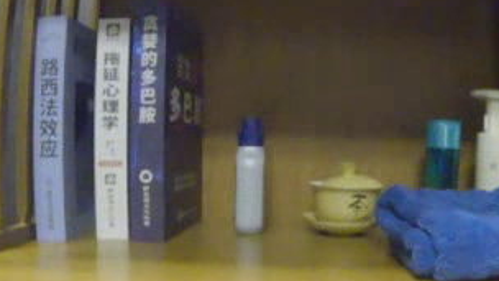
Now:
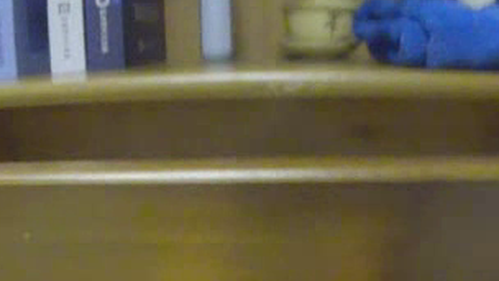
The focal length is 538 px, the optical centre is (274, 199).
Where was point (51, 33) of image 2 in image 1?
[98, 200]
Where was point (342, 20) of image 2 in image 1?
[365, 201]
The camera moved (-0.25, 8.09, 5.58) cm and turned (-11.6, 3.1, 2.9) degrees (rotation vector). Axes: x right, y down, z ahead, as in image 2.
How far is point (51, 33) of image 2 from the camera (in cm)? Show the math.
Match in image 1: (98, 200)
Lens distortion: too large to triangulate
Depth by eye ≈ 44.7 cm
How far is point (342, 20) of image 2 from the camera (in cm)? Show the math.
Match in image 1: (365, 201)
Lens distortion: too large to triangulate
Depth by eye ≈ 49.6 cm
